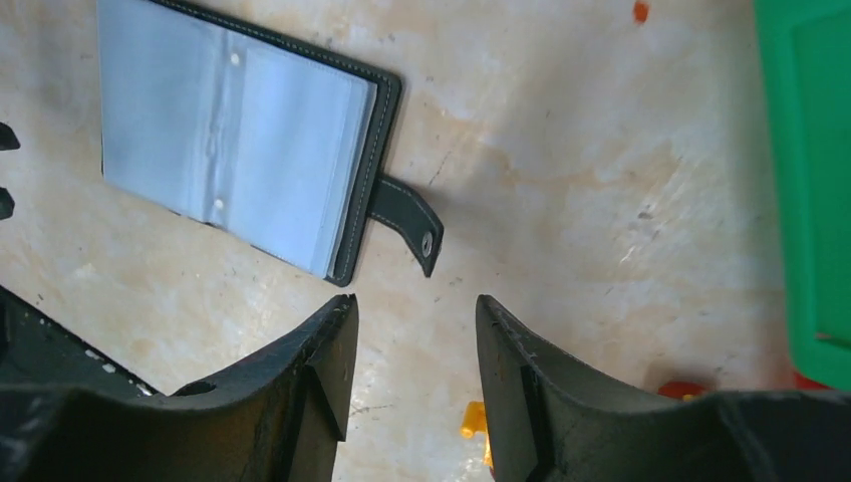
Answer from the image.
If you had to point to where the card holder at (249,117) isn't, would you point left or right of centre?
Right

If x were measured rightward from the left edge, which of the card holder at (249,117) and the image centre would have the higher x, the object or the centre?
The centre

